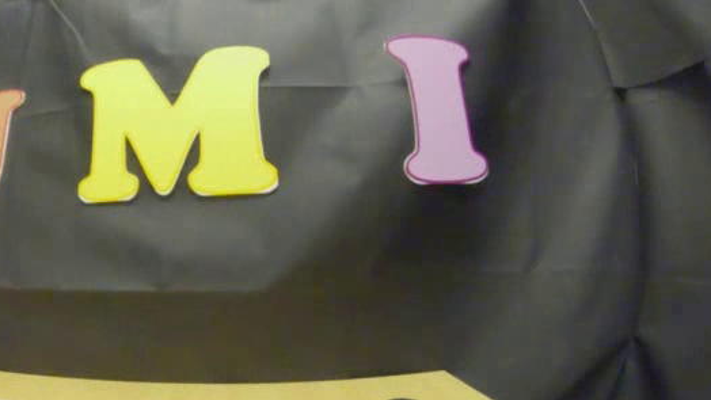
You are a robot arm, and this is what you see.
farther from camera (the surface at [147, 273] vs the surface at [523, 86]): the surface at [523, 86]
the surface at [67, 229] depth (from camera): 0.615 meters
which farther the surface at [86, 298] vs the surface at [187, 41]: the surface at [187, 41]
